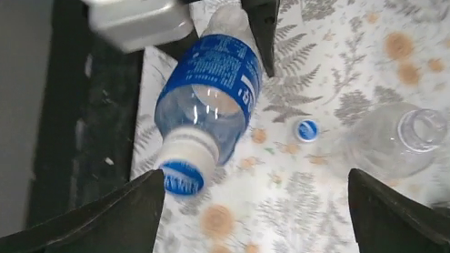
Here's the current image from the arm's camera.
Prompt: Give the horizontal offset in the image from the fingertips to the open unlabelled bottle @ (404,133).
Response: 10.3 centimeters right

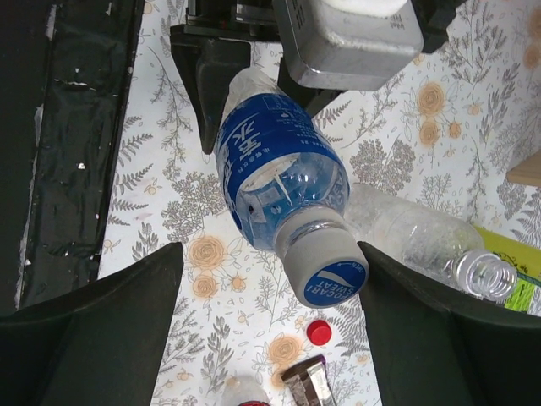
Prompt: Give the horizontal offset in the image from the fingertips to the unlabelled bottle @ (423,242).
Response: 11.9 centimeters right

